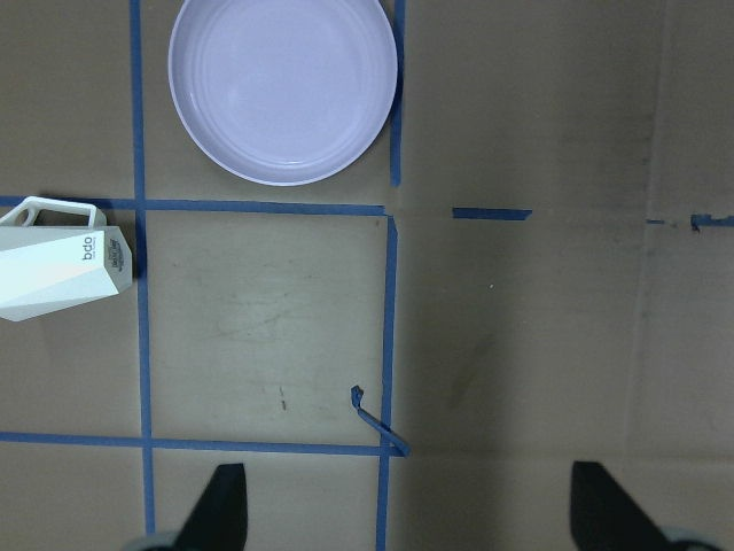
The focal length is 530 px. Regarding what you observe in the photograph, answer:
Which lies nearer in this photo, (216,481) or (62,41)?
(216,481)

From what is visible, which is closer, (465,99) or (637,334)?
(465,99)

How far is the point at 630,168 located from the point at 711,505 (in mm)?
356

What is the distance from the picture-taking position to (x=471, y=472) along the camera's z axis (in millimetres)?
536

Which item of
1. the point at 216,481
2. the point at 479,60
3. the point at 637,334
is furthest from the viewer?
the point at 637,334

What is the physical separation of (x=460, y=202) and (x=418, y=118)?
0.282ft

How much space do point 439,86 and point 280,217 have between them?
0.621ft

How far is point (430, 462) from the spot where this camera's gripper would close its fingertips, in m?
0.399

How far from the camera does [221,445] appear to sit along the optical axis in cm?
53.4

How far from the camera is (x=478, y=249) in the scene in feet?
1.650

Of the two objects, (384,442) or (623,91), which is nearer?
(623,91)

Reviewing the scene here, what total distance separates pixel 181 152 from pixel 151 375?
220mm

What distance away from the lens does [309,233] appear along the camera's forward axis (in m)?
0.503

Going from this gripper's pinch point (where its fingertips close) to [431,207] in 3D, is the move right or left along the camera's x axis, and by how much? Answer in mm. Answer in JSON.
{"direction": "right", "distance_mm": 44}

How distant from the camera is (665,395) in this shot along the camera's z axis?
20.58 inches

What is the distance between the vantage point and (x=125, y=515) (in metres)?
0.547

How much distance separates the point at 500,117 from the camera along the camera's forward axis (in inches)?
19.08

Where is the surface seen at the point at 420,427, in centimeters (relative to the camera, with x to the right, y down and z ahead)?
(4.8, 15.3, 52.9)

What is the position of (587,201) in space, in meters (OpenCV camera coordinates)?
(0.202, -0.068, 0.496)

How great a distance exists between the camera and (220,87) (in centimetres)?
47.7

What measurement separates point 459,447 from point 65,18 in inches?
21.55

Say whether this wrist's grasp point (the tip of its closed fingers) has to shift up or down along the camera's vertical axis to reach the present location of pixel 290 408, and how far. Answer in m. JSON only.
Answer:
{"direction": "down", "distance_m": 0.074}

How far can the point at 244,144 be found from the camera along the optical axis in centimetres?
48.3

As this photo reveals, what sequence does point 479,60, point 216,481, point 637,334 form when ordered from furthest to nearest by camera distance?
point 637,334 → point 479,60 → point 216,481

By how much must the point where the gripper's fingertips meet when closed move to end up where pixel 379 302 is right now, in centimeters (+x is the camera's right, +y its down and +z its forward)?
(-0.5, -3.2, 35.1)

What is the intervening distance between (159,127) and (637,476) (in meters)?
0.578

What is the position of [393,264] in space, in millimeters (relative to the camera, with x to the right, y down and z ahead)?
(21, -10, 506)
